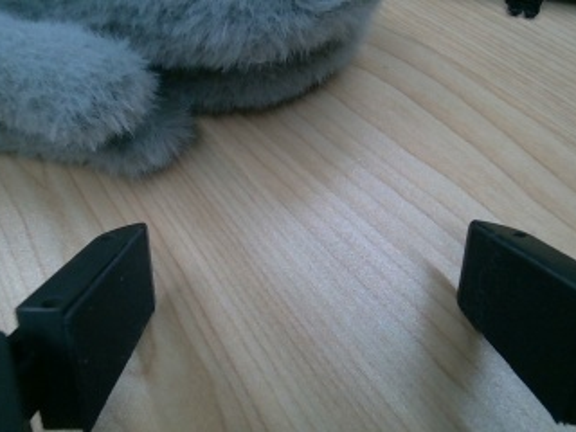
**What depth does the camera see the spot at (287, 94) at? I need it in m. Round it.**
0.13

**Which object, the spot at (569, 63) or the spot at (386, 321), has more distance to the camera?**
spot at (569, 63)

**Going by depth from the camera, is the spot at (429, 215) the nearer one relative to the spot at (294, 355)?**
Nope

